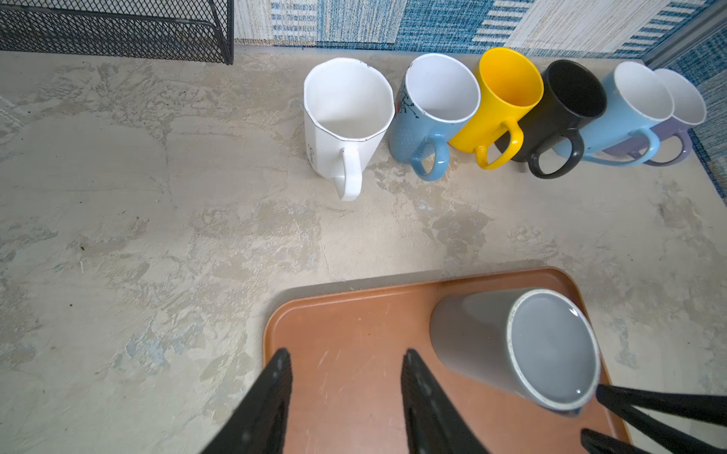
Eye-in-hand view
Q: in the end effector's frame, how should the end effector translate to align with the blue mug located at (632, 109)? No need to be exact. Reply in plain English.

Needs 33 cm right and 6 cm up to point at the blue mug located at (632, 109).

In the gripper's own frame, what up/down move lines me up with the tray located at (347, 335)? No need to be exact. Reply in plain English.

The TCP, moving up or down in the gripper's frame to center on the tray located at (347, 335), needs to go 14 cm down.

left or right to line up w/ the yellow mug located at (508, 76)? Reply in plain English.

Right, as far as I can tell.

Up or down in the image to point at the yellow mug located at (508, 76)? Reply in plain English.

Up.

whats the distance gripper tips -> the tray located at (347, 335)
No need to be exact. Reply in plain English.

Around 19 cm, I'd say.

